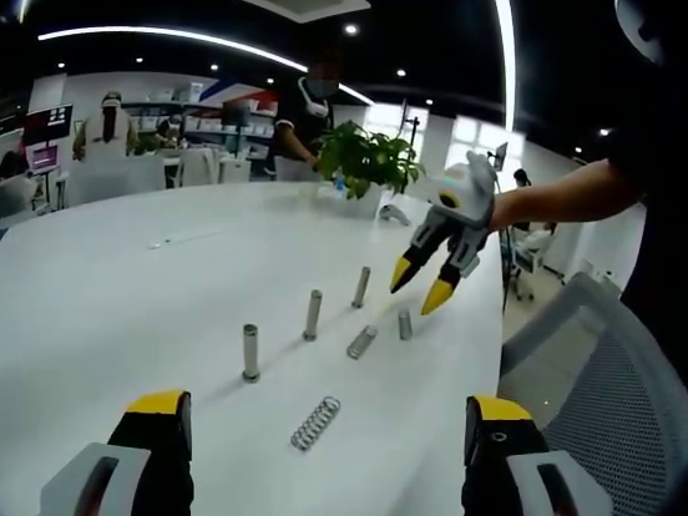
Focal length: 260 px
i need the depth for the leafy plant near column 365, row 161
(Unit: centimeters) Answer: 84.0
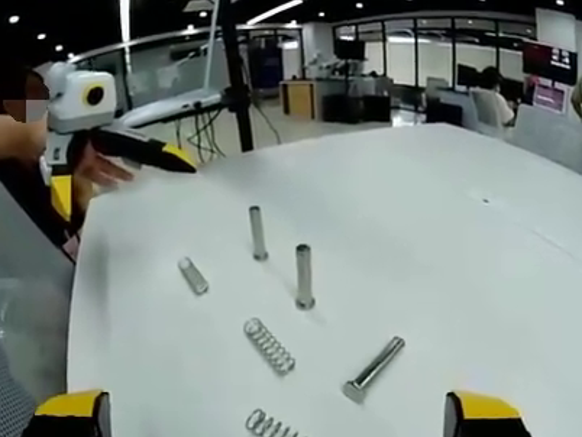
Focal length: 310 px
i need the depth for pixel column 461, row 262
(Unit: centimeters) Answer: 29.8
